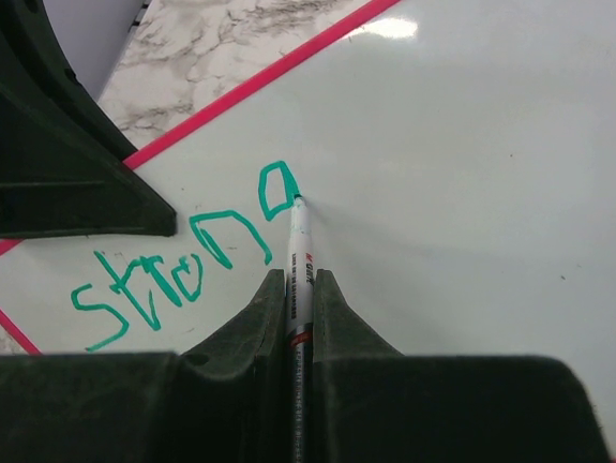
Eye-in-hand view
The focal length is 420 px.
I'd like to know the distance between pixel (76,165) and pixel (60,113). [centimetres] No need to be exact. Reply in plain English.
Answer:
Somewhere around 2 cm.
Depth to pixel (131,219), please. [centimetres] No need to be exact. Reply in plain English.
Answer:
Its depth is about 19 cm.
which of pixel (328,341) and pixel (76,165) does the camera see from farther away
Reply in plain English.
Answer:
I think pixel (76,165).
